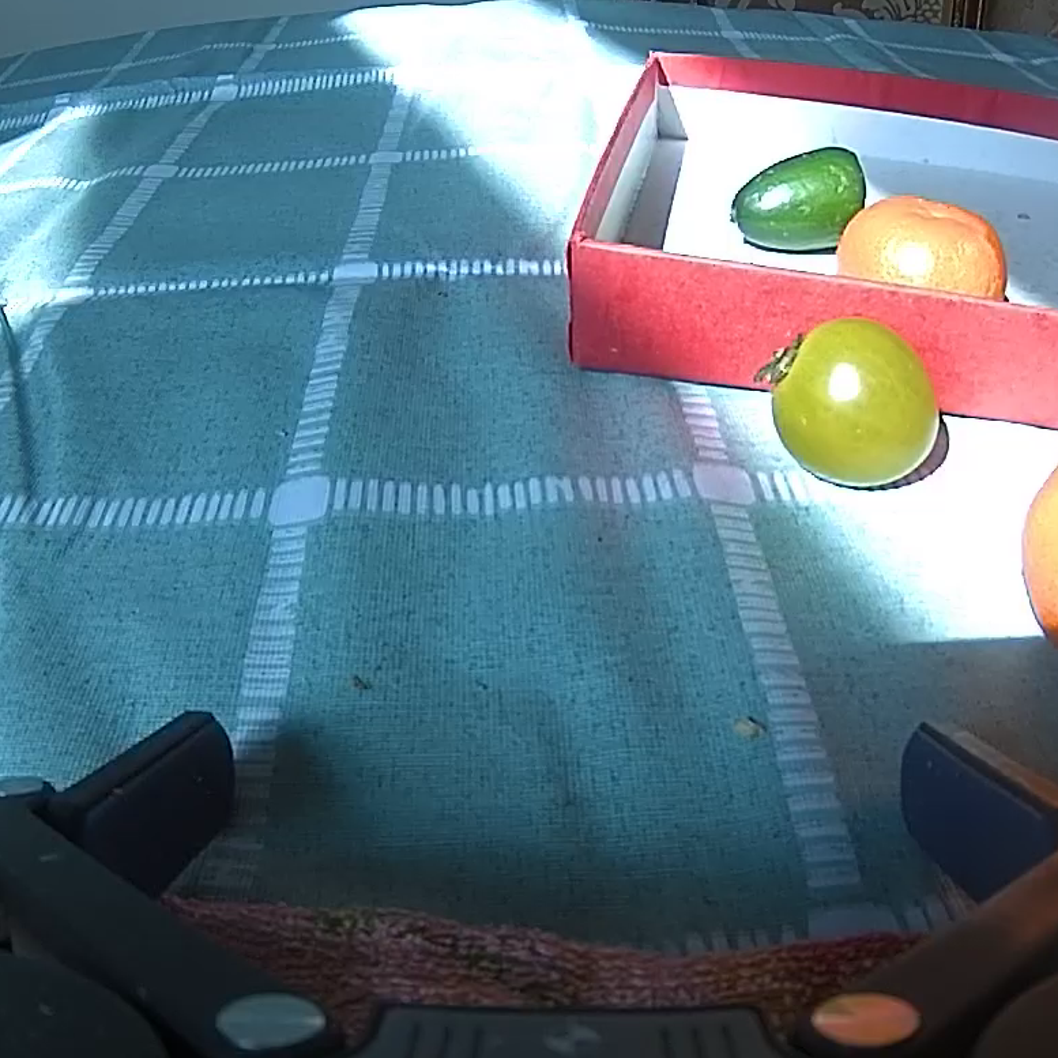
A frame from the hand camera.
Camera distance of the red box (cm)? 21.8cm
how wide is the green tomato, more than 1.5cm? Yes
Find the real distance, not the image one, between the green tomato near (851, 399) and the red box near (1005, 362). (in cm) 5.1cm
